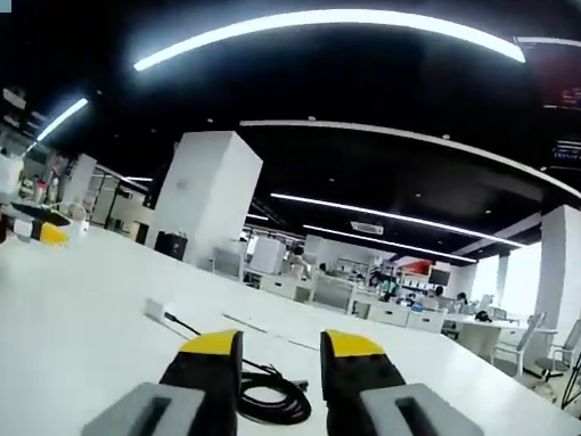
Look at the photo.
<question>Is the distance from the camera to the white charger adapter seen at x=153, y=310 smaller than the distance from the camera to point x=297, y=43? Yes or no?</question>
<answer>yes</answer>
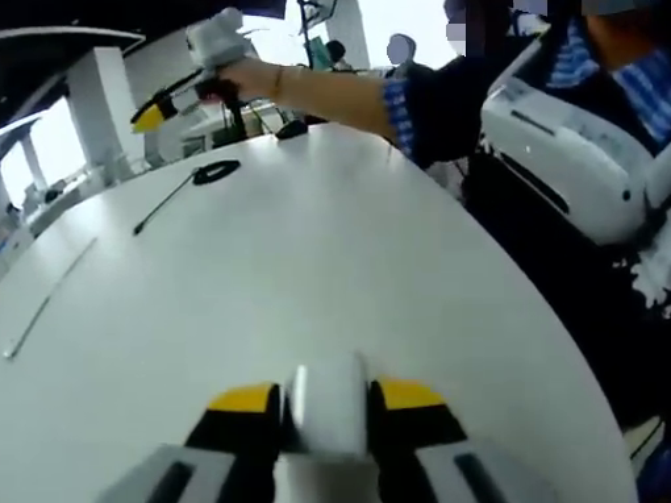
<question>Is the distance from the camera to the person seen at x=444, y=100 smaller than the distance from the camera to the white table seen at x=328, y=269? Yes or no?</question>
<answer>no</answer>
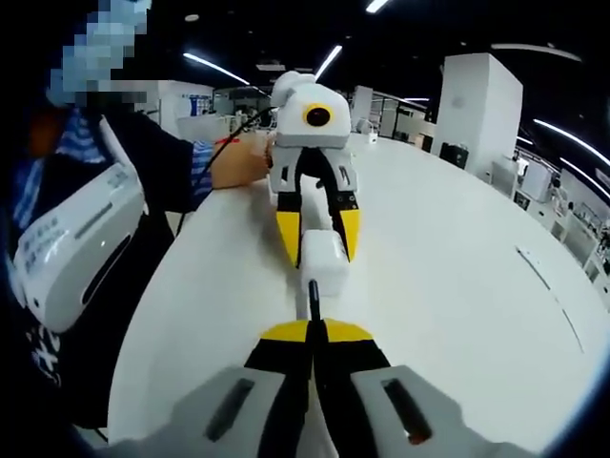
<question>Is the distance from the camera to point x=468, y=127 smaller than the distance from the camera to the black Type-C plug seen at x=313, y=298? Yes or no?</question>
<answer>no</answer>
